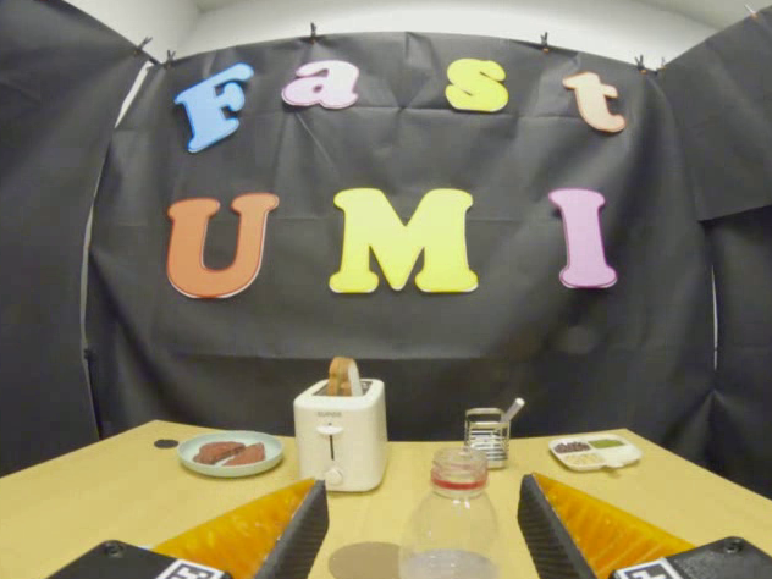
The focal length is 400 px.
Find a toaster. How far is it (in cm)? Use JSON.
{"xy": [343, 437], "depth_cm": 52.4}
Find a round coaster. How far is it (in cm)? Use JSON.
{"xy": [365, 562], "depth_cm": 36.8}
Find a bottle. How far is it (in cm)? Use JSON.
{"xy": [452, 525], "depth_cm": 18.5}
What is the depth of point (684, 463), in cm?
58.6
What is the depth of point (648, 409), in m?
0.924
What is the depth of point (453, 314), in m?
0.909
